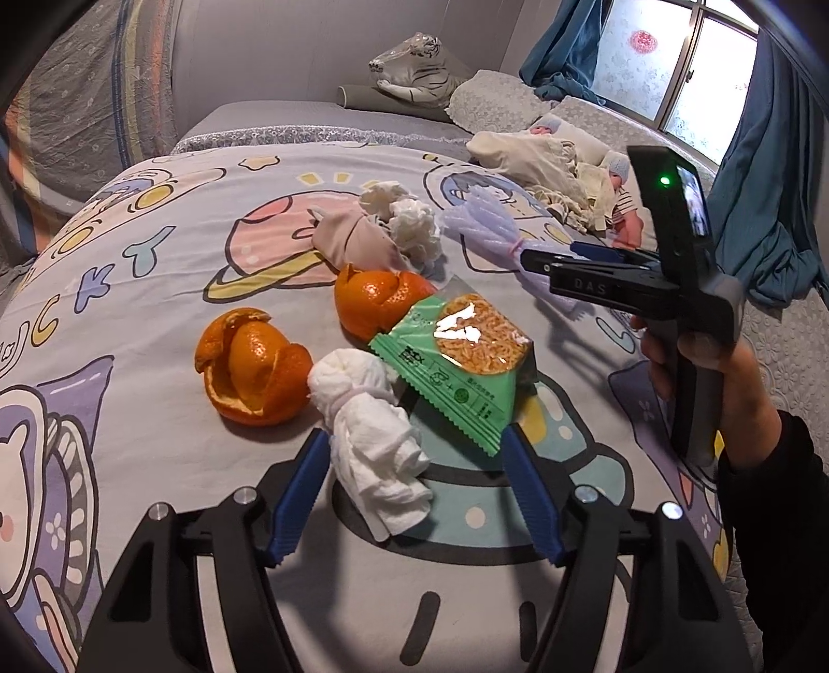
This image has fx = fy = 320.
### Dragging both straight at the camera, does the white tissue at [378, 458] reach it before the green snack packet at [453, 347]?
yes

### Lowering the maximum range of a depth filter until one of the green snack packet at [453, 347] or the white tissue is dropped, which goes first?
the green snack packet

